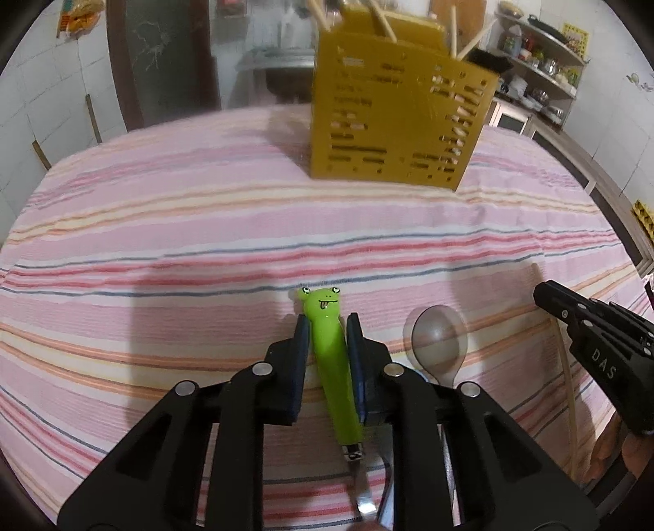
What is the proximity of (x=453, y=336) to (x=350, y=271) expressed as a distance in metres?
0.076

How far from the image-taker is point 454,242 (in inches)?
6.96

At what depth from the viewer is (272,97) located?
0.872m

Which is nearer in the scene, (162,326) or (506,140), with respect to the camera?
(162,326)

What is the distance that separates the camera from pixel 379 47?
0.124 meters

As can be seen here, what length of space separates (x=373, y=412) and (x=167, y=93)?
166.5 centimetres

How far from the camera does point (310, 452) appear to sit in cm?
9.3

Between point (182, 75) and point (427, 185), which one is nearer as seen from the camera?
point (427, 185)

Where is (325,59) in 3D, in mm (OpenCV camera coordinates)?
(-1, -137, 132)

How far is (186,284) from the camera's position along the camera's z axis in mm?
140

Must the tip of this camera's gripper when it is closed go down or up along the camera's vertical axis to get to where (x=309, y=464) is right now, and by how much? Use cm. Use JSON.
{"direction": "down", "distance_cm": 6.1}

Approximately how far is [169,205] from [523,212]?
0.354 m

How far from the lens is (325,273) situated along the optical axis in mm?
154

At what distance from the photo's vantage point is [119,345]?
0.108 meters

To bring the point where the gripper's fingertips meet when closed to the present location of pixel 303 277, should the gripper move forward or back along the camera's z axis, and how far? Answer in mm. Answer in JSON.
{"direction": "forward", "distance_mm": 21}

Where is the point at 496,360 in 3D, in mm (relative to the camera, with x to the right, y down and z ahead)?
(107, 63, 123)

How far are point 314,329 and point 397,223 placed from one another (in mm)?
110

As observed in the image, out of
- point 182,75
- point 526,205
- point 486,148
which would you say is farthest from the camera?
point 182,75

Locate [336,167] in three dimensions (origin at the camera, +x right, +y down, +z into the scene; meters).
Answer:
(0.008, -0.080, 0.209)

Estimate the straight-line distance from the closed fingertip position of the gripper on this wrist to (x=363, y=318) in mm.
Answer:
23

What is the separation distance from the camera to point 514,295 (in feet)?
0.499

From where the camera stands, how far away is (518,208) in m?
0.218

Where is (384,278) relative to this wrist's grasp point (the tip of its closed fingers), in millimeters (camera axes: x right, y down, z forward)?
(36, -23, 24)

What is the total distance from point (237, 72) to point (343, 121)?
53.65 inches

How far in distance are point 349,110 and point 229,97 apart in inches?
55.32

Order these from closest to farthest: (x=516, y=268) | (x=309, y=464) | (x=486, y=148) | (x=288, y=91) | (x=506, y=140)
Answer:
(x=309, y=464), (x=516, y=268), (x=486, y=148), (x=506, y=140), (x=288, y=91)

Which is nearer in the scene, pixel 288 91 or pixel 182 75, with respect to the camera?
pixel 288 91
